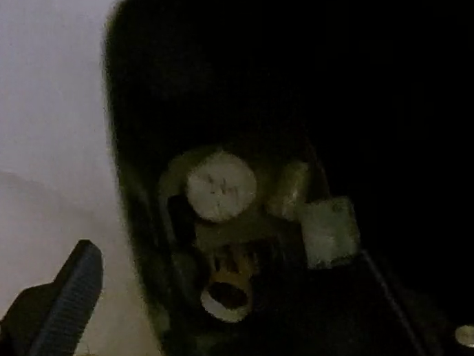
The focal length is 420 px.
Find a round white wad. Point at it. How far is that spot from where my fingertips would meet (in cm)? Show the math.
Where the fingertips would meet: at (222, 247), depth ≈ 13.1 cm
Round white wad: at (219, 190), depth ≈ 39.7 cm
Forward = object depth − fingertip depth = 39.7 − 13.1 = 26.6 cm
Right of the fingertips ≈ -0.3 cm
Down from the fingertips ≈ 1.6 cm
Total distance = √(forward² + right² + down²) = √(26.6² + (-0.3)² + 1.6²) = 26.6 cm
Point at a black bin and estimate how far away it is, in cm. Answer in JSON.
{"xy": [336, 67], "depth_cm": 30.0}
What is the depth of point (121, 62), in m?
0.182
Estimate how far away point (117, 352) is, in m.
0.369
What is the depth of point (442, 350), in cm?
7.1
